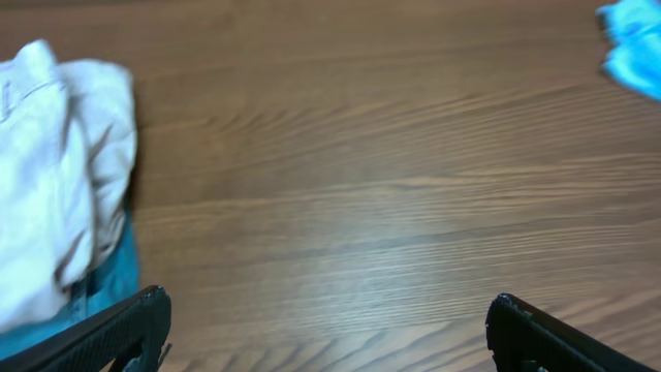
[request] Need the left-right offset of the cloth @ (67, 125) wrt the fingertips. I need it in inches. A rough figure will do.
[reply] left 10 inches
[request] From this vantage point, how far off is the cloth @ (67, 125), in inches? A rough figure will do.
[reply] 13 inches
